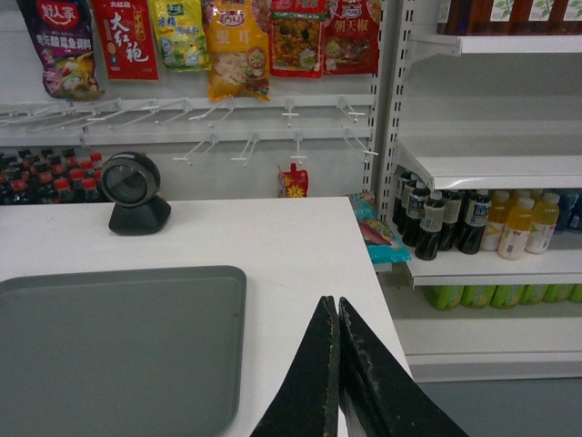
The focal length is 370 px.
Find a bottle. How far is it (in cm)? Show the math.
Location: (518, 225)
Opposite edges: (507, 259), (526, 197)
Size in pixels = √((526 − 507)² + (259 − 197)²) = 65 px
Actual size ≈ 18.7 cm
Depth = focal length × actual size / size in pixels = 370 × 18.7 / 65 = 106.4 cm
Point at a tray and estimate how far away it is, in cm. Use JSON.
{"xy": [130, 352], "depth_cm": 40.7}
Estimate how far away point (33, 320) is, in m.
0.453
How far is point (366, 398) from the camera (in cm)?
7.2
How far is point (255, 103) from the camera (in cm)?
106.1
